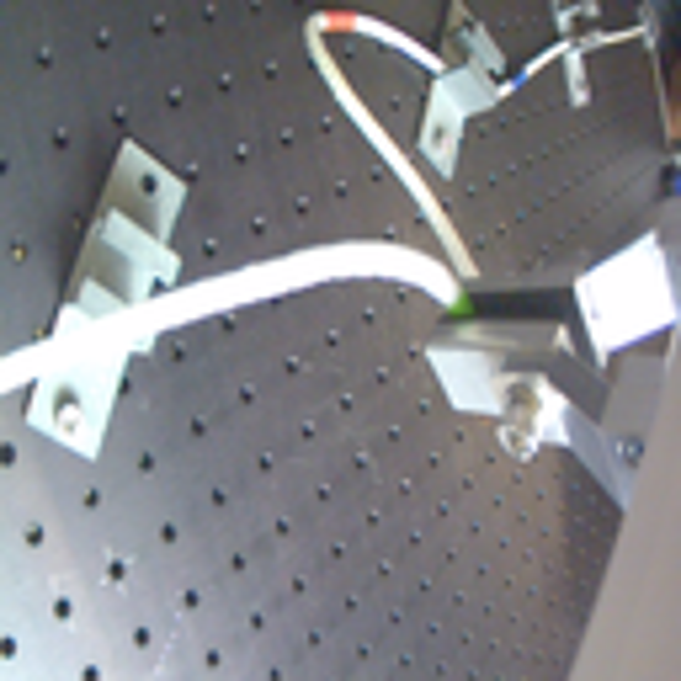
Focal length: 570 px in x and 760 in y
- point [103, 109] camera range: 19.9 centimetres.
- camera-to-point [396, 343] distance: 29.5 centimetres.
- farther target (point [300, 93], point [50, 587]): Point [300, 93].
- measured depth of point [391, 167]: 29.2 centimetres.
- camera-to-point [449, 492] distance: 32.3 centimetres.
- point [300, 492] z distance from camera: 25.8 centimetres.
